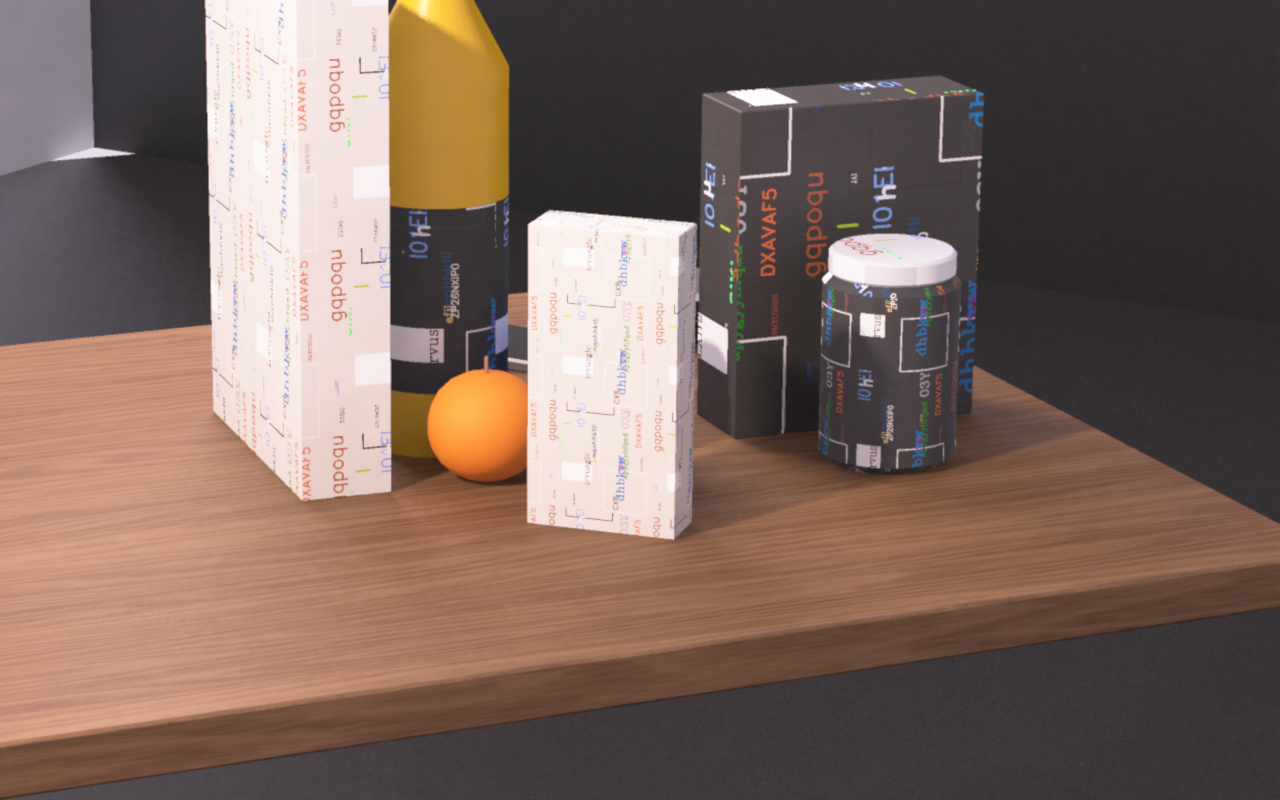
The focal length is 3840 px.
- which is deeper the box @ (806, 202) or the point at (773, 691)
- the point at (773, 691)
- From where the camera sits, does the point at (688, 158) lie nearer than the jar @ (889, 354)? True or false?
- false
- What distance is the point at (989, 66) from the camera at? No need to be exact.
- 6.1 meters
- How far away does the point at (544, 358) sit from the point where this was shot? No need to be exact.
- 2.2 meters
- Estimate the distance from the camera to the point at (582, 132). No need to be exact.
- 6.5 meters
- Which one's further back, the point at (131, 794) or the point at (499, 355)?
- the point at (131, 794)
